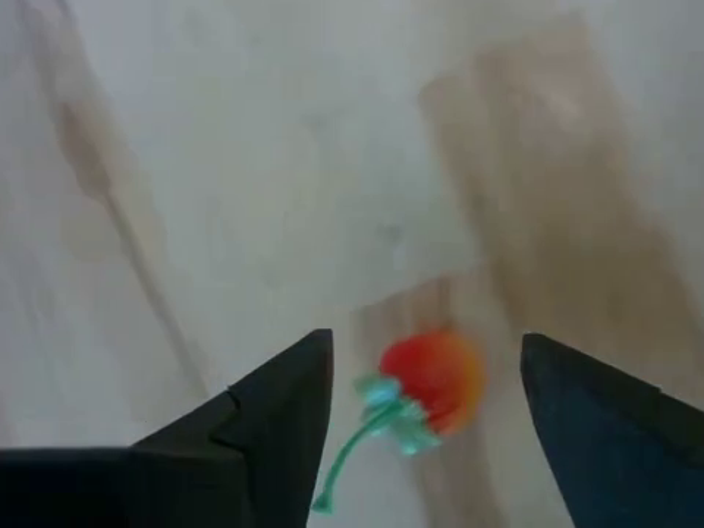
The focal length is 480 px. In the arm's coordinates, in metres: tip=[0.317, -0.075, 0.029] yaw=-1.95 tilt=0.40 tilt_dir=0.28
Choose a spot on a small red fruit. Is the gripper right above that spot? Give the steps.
Small red fruit: pixel (434, 377)
Spot straight below the gripper: (438, 339)
Gap right in the image: about -0.001 m
Gap up in the image: about -0.009 m
Image right, in the arm's axes = (cos(yaw), sin(yaw)) = (cos(-1.95), sin(-1.95)) = (-0.370, -0.929)
Image up, in the arm's axes = (-sin(yaw), cos(yaw)) = (0.929, -0.370)
Move = gap right * image right + gap up * image up = -0.001 * (-0.370, -0.929) + (-0.009) * (0.929, -0.370) = (-0.008, 0.004) m
New position = tip + move = (0.317, -0.075) + (-0.008, 0.004) = (0.309, -0.071) m
Distance to move = sqrt((-0.008)^2 + 0.004^2) = 0.009 m
Lined up (within 0.02 m)? 0.009 < 0.02, so yes
